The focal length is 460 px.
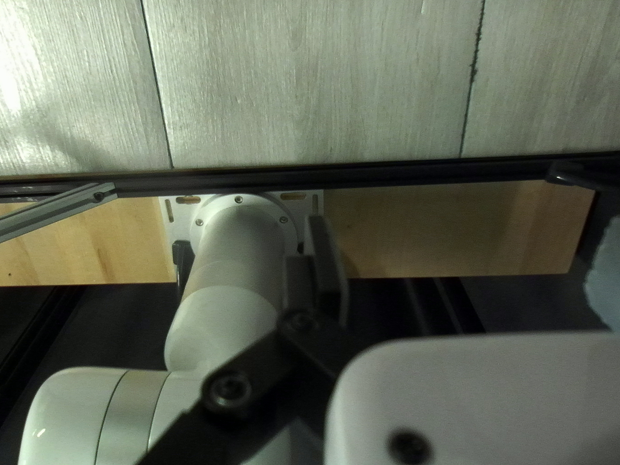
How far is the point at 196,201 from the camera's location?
0.515 metres

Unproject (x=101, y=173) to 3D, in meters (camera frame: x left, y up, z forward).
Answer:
(0.233, 0.066, 0.498)

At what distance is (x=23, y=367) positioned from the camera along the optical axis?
78.1cm

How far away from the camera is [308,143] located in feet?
1.578

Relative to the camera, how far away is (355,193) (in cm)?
51.0

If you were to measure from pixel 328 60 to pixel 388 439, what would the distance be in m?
0.415

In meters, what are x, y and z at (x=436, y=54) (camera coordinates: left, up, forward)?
(-0.116, 0.164, 0.436)

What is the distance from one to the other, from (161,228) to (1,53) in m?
0.238

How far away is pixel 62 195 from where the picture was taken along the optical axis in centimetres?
45.4

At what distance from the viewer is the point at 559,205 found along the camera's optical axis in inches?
20.48

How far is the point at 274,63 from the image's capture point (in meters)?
0.437

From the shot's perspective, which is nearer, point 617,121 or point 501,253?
point 617,121

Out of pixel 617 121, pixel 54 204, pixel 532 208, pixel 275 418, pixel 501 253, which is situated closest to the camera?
pixel 275 418

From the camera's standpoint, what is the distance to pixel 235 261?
404mm

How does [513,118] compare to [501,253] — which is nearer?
[513,118]

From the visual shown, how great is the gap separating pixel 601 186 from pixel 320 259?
0.456m

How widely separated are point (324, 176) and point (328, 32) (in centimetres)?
14.1

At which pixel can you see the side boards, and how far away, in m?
[458, 228], 0.536 m
